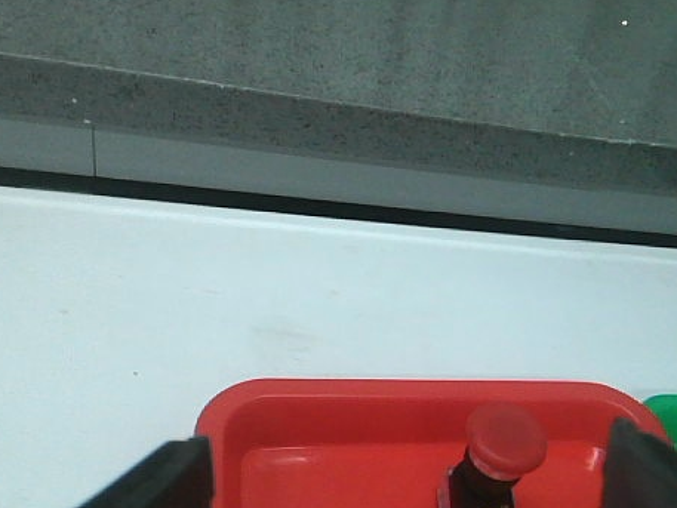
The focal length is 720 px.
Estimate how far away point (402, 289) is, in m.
0.517
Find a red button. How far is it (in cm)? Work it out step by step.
Position in the image: (505, 436)
Endpoints: (468, 442), (545, 442)
Size in pixels = 545 - 468 = 77 px
Physical size: about 3.7 cm
Distance from the camera = focal length * physical size / size in pixels = 720 * 3.7 / 77 = 34.6 cm
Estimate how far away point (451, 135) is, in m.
0.525
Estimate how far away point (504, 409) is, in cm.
34.5
